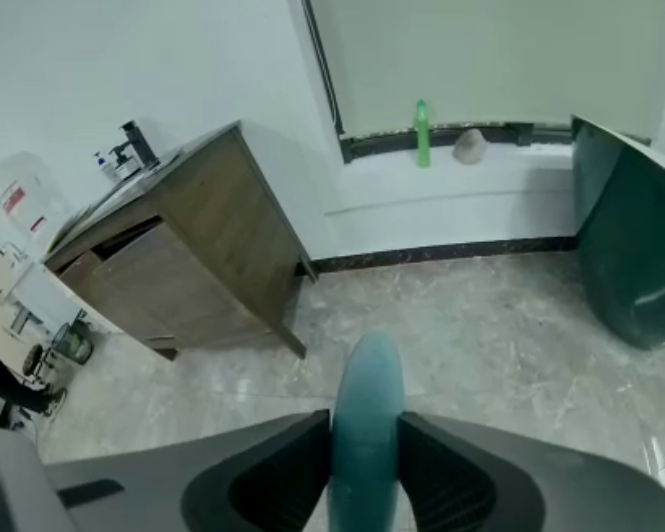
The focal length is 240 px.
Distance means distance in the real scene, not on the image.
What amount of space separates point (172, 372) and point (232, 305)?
774 millimetres

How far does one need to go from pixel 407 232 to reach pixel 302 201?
0.46m

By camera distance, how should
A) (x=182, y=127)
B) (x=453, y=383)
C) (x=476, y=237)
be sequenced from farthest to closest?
1. (x=476, y=237)
2. (x=182, y=127)
3. (x=453, y=383)

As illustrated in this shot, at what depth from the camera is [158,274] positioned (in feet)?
2.00

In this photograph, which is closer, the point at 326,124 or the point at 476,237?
the point at 326,124

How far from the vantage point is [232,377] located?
95.7 cm

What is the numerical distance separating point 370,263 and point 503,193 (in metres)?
0.66

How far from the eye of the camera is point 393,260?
3.733 ft

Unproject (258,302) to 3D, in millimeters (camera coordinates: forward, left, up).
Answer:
(743, 229, -109)

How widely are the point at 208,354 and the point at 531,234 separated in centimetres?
161.5

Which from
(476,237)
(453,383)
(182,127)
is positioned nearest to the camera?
(453,383)

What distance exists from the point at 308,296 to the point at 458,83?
3.548ft

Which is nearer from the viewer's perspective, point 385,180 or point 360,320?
point 385,180

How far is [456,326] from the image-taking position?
825mm

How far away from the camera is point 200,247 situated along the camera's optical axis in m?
0.57

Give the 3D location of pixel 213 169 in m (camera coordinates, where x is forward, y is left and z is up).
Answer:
(0.649, 0.332, 0.271)

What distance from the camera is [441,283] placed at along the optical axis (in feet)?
3.27

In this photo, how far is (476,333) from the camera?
0.78 m

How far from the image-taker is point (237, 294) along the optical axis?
0.67m

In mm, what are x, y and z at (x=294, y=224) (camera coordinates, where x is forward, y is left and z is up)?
(1065, 165, 179)

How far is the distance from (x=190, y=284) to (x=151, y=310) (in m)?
0.27

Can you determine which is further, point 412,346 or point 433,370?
point 412,346

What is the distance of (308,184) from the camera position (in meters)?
0.93
